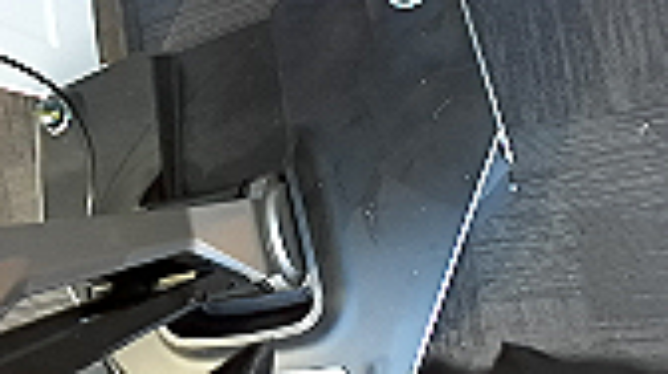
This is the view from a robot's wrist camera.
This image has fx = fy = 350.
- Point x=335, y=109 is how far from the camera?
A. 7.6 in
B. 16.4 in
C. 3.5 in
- B. 16.4 in
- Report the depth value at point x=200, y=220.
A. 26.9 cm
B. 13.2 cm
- A. 26.9 cm
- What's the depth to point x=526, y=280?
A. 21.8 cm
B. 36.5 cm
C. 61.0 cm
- C. 61.0 cm
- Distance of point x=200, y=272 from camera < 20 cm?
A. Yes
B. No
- B. No
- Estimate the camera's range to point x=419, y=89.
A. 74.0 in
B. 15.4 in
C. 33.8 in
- B. 15.4 in
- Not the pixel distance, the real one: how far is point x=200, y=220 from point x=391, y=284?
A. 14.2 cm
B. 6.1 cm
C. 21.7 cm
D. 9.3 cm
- C. 21.7 cm
